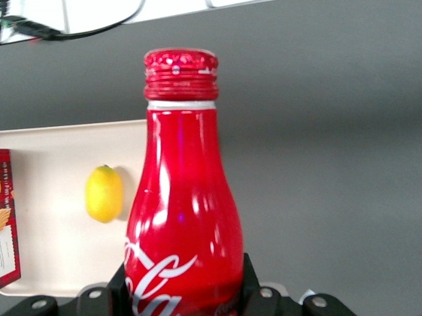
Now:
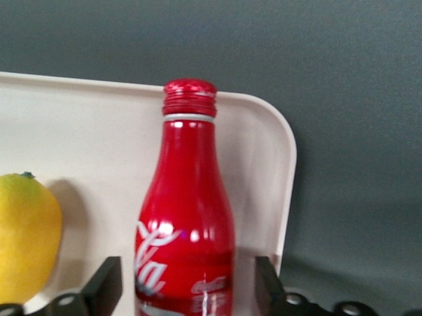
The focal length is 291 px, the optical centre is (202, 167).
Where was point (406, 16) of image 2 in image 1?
[246, 73]
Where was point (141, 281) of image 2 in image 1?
moved
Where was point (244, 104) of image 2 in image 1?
hidden
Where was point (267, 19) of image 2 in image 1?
hidden
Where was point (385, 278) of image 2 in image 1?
[257, 181]
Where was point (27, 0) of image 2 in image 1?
[76, 87]
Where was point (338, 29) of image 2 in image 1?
[221, 82]
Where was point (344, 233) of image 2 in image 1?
[238, 167]
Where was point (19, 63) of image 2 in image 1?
[79, 118]
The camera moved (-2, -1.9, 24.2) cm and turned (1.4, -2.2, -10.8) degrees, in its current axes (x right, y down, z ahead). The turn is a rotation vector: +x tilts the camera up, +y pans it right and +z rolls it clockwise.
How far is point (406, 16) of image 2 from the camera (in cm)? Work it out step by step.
Same point in image 1: (246, 73)
Lens distortion: small
With the camera's turn undone = (246, 73) rotated by (-1.4, 2.2, 10.8) degrees = (273, 91)
Shift in x = 273 - 406 = -133 px
Pixels from centre = 273 - 202 = 71 px
Depth = (focal length · move right - pixels from centre · move ahead) / shift = (291 · (-2) - 71 · 24.2) / (-133) = (-582 - 1718.2) / (-133) = -2300.2 / (-133) = 17.3 cm
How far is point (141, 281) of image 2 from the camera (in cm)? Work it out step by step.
Same point in image 1: it moved, so can't triangulate
Depth ≈ 13.1 cm
